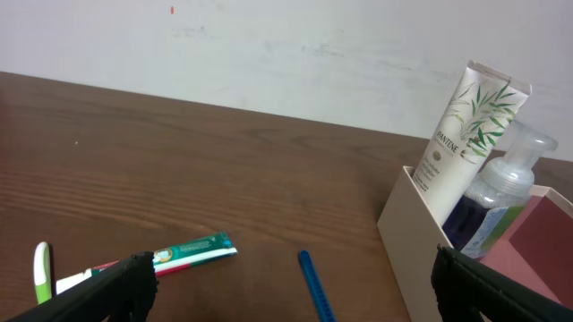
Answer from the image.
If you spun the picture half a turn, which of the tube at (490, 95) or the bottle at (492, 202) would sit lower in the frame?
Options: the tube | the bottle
the tube
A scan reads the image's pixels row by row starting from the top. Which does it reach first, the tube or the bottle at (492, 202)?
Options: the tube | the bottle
the tube
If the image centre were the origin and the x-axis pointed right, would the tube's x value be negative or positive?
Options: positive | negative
positive
